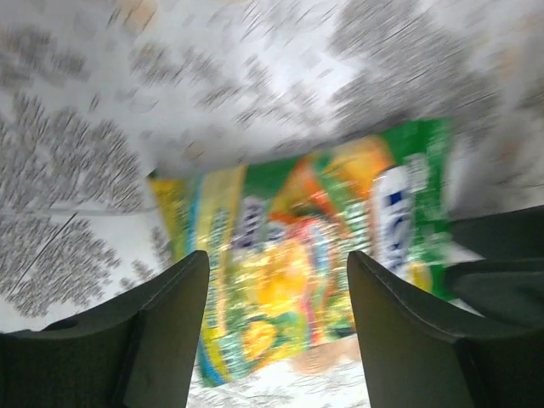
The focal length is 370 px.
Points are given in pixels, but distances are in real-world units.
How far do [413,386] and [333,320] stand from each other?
0.502 ft

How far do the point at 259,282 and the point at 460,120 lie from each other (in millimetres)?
163

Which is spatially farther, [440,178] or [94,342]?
[440,178]

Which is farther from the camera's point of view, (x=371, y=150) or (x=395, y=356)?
(x=371, y=150)

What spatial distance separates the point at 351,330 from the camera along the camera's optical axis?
22.9 cm

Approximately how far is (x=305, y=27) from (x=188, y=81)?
6.6cm

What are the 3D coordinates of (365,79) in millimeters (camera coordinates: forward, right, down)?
(203, 53, -70)

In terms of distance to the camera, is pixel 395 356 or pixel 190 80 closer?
pixel 395 356

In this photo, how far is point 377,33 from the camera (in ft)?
0.65

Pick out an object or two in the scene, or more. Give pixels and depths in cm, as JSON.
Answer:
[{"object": "bag", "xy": [297, 246], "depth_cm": 18.7}]

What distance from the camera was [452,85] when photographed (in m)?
0.22

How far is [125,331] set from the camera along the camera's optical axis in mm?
70

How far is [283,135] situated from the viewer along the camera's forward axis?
0.20 m

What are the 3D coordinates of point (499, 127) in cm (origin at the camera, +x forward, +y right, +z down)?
(24.0, 15.4, -5.2)

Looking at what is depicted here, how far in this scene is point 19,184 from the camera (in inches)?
6.68

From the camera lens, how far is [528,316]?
16.5cm

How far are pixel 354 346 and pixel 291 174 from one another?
14.7cm

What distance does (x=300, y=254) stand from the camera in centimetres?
18.9
